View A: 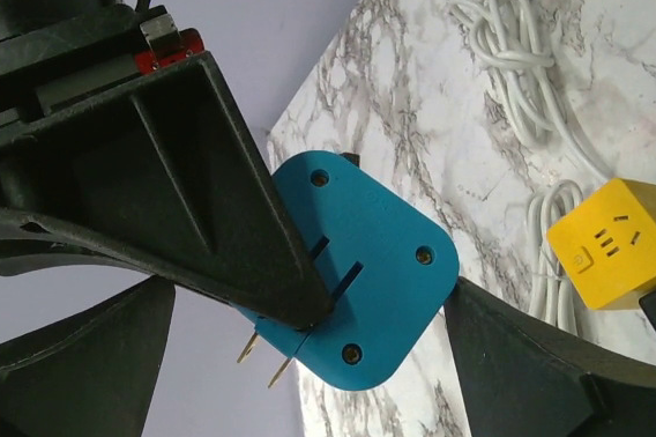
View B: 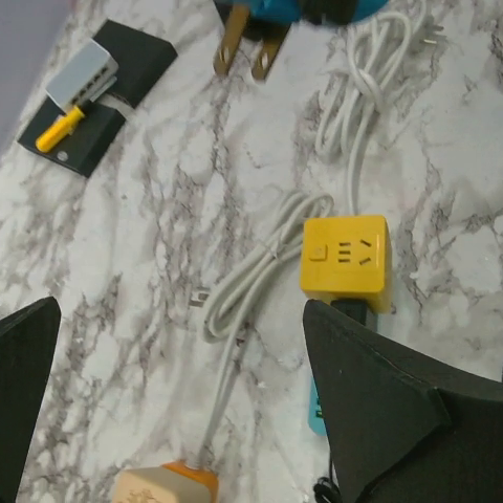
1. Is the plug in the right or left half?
Left
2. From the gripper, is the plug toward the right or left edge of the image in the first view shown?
Right
